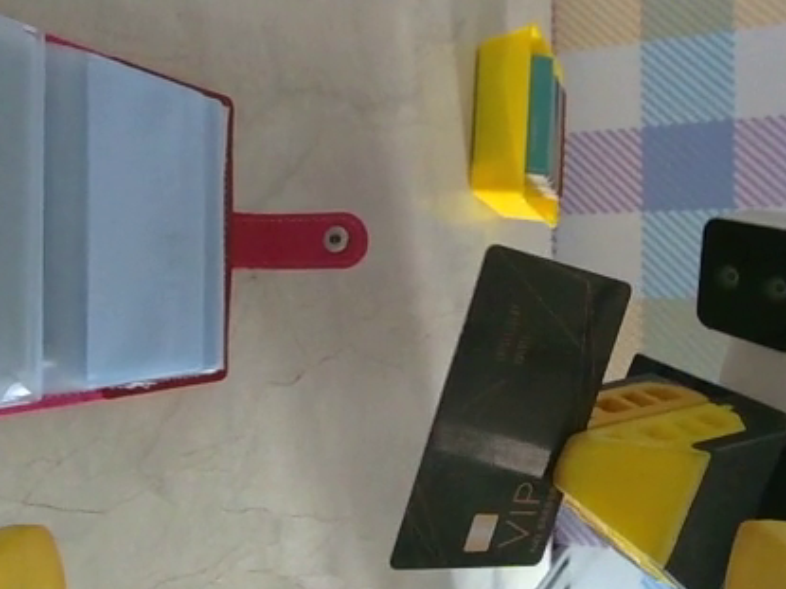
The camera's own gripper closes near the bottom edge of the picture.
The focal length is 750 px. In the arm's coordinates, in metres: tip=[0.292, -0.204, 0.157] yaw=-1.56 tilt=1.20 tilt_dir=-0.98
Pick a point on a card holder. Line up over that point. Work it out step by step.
Card holder: pixel (2, 205)
Where the gripper would land: left of the picture
Error right in the picture ≈ 0.037 m
Error up in the picture ≈ 0.063 m
Picture right, in the arm's axes = (cos(yaw), sin(yaw)) = (cos(-1.56), sin(-1.56)) = (0.011, -1.000)
Picture up, in the arm's axes = (-sin(yaw), cos(yaw)) = (1.000, 0.011)
Move = error right × picture right + error up × picture up = 0.037 × (0.011, -1.000) + 0.063 × (1.000, 0.011) = (0.063, -0.036) m
Goal = tip + move = (0.292, -0.204) + (0.063, -0.036) = (0.355, -0.240) m
Distance to move = √(0.063² + (-0.036)²) = 0.073 m
Already lined up (within 0.02 m)? 0.073 ≥ 0.02, so no
